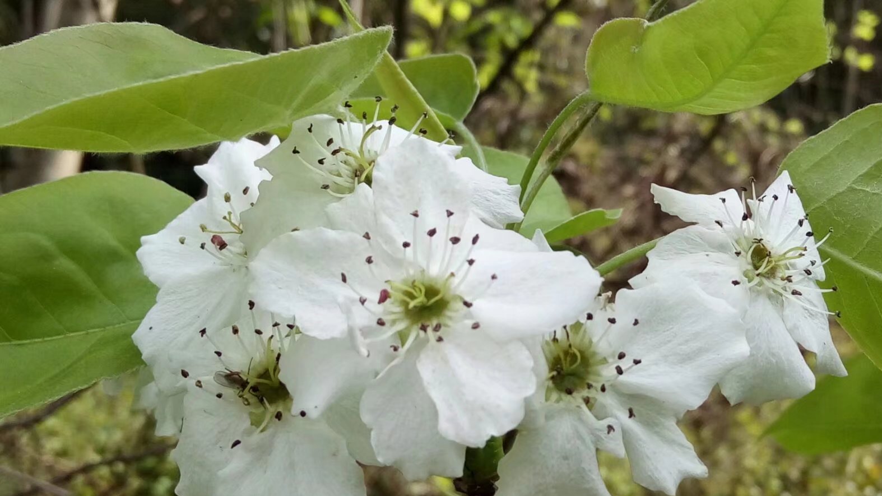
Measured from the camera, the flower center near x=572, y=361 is 4.1 inches away.
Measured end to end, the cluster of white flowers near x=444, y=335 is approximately 2.7 inches.
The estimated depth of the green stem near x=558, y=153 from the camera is 4.6 inches.
